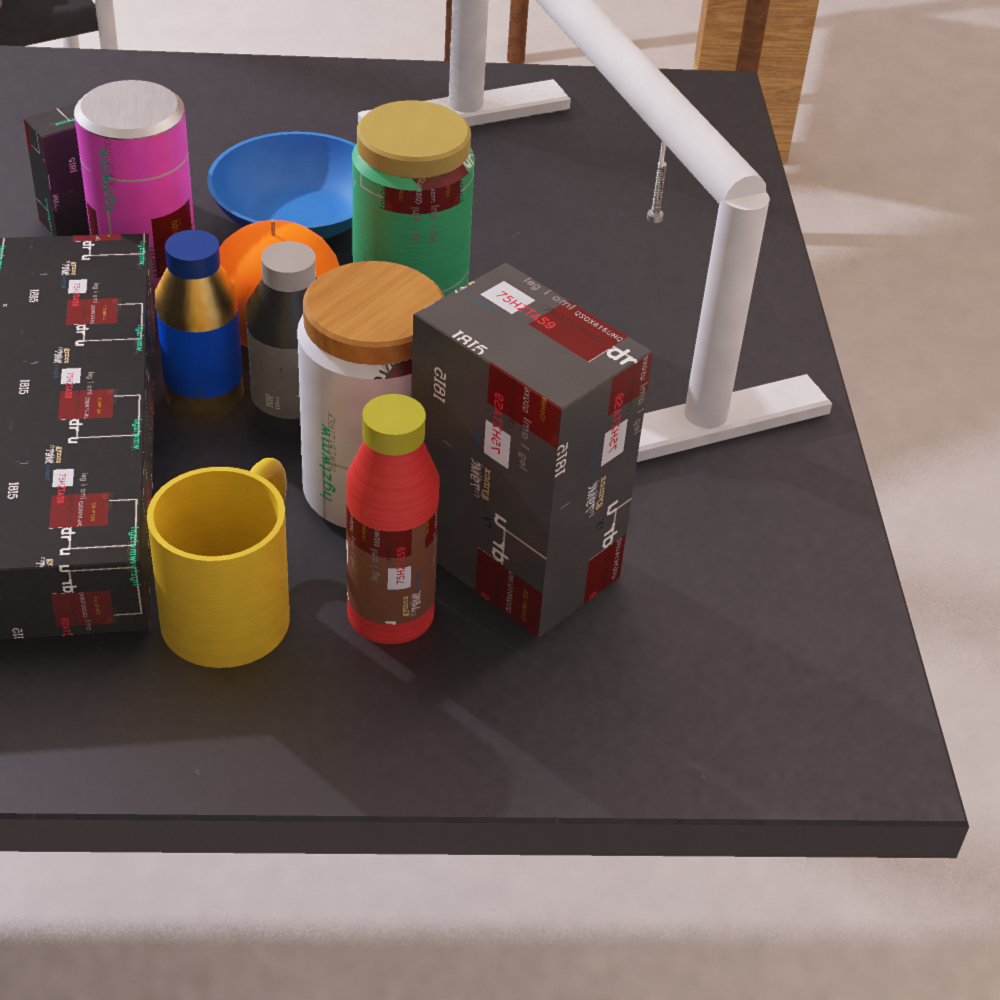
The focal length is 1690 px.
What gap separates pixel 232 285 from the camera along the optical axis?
3.177 feet

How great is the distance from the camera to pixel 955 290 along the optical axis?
2.24 meters

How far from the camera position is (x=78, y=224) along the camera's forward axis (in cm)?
112.9

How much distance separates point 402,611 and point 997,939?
2.882ft

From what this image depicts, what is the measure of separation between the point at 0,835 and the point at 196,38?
203.4cm

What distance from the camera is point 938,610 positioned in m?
1.80

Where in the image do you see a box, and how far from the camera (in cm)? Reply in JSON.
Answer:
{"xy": [529, 442], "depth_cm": 81.1}

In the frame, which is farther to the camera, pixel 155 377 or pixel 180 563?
pixel 155 377

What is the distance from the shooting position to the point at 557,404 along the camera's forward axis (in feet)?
2.57

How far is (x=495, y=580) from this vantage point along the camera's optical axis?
2.923 feet

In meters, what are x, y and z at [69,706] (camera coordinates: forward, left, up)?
(0.839, 0.214, -0.103)

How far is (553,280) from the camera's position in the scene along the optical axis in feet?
3.69

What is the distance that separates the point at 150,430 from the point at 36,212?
267 mm

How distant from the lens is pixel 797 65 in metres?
2.33

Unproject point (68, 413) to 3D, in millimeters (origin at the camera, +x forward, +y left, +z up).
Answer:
(922, 236, 47)

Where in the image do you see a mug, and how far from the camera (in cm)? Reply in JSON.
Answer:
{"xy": [226, 589], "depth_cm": 82.4}

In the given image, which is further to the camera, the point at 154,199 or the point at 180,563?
the point at 154,199

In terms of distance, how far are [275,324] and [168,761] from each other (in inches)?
10.20
